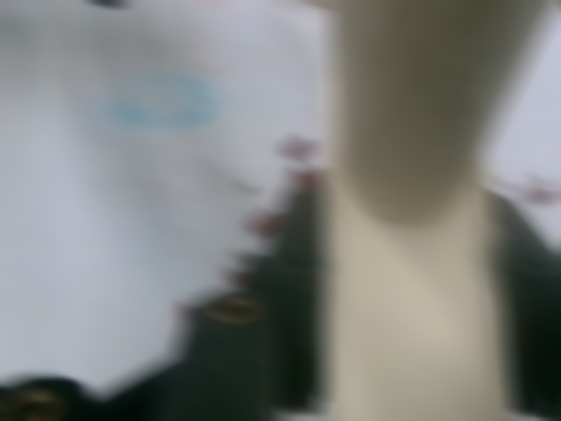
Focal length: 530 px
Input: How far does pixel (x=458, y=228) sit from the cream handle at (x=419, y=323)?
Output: roughly 1.9 cm
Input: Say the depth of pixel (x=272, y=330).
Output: roughly 6.8 cm
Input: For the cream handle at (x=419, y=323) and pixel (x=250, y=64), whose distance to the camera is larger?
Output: pixel (x=250, y=64)
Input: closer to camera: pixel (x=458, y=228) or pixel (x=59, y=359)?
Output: pixel (x=458, y=228)
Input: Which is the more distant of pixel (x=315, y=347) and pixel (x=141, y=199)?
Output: pixel (x=141, y=199)
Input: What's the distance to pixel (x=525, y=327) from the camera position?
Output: roughly 7.5 cm
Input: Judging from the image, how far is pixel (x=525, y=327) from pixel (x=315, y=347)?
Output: roughly 3.2 cm
